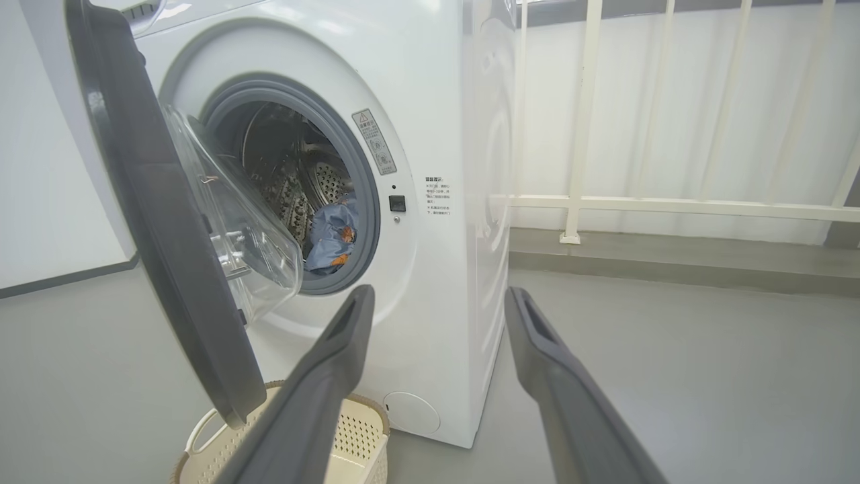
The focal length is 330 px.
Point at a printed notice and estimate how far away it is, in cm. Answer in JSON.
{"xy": [363, 118], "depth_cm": 40.5}
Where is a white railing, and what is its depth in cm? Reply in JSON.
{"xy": [768, 209], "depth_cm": 101.7}
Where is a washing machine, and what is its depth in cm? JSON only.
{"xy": [345, 93], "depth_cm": 39.8}
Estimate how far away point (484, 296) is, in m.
0.567
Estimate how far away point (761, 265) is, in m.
1.000
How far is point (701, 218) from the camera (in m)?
1.185
